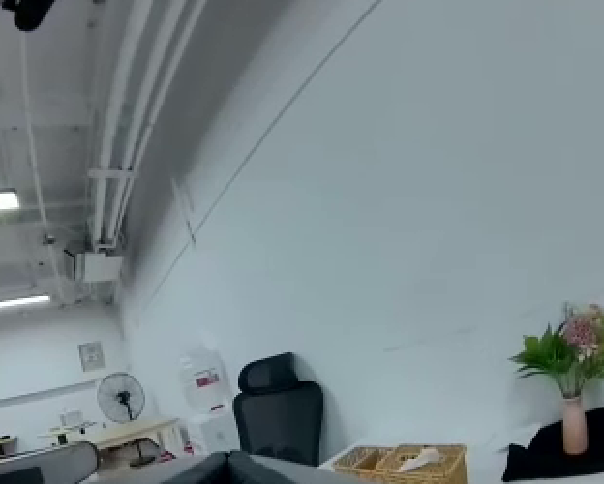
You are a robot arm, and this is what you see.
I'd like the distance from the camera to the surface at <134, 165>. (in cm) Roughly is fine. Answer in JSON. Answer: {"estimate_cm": 203}
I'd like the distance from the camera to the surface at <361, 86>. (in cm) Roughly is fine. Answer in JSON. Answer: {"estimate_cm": 106}
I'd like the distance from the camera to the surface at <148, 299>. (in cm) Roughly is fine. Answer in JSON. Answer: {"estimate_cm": 314}
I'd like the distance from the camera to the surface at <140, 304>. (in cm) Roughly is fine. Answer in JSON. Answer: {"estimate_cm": 343}
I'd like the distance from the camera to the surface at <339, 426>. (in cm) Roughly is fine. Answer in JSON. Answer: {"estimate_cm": 106}
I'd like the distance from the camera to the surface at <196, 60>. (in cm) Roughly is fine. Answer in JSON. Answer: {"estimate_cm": 198}
